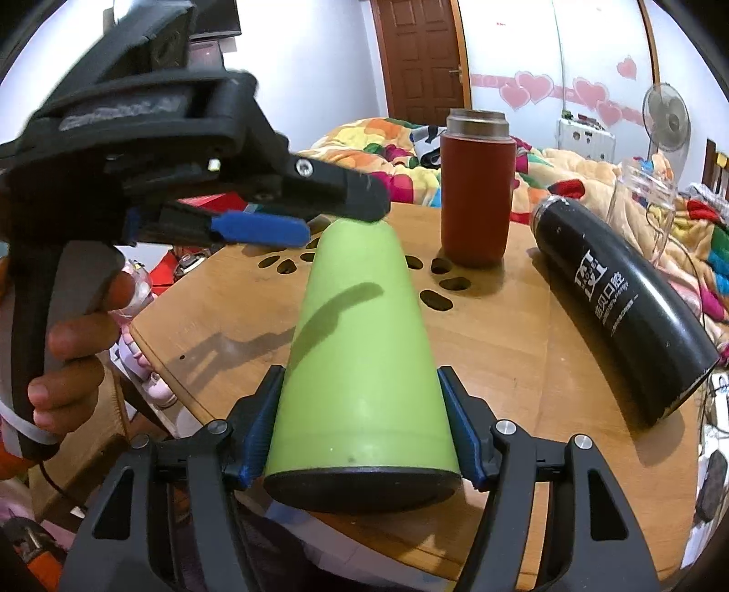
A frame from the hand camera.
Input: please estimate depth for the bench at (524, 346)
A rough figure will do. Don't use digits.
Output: one hundred fifty-seven millimetres
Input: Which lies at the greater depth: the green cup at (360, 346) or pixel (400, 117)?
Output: pixel (400, 117)
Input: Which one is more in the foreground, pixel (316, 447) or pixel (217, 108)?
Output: pixel (217, 108)
